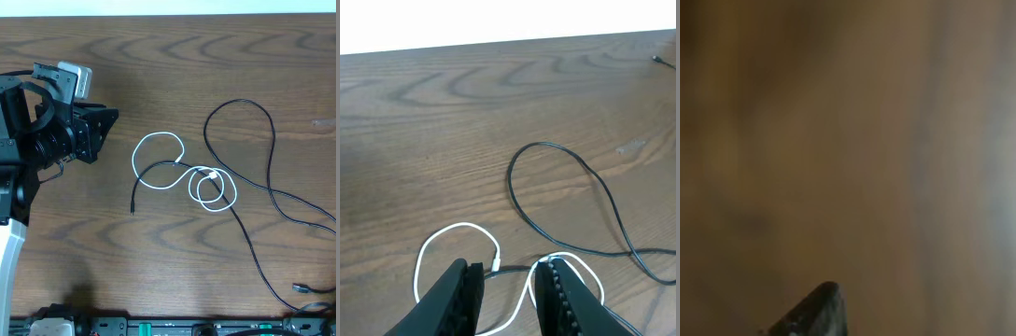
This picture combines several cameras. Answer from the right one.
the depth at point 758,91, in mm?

182 mm

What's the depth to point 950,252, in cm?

19.5 cm

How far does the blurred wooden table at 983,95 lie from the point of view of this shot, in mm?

174 mm

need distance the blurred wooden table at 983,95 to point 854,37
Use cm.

4.6 cm

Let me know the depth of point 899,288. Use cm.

20.2 cm

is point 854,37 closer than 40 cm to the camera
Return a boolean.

true

